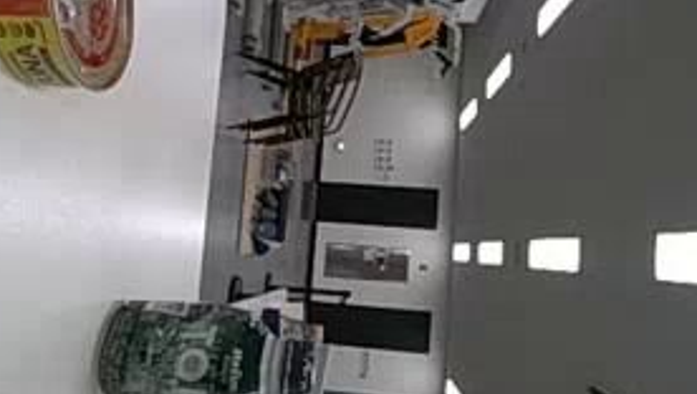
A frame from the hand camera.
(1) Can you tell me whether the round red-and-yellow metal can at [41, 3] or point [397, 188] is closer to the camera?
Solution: round red-and-yellow metal can at [41, 3]
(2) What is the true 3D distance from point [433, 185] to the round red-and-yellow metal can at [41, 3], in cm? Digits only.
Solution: 1030
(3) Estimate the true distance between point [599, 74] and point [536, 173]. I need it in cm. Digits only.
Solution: 162
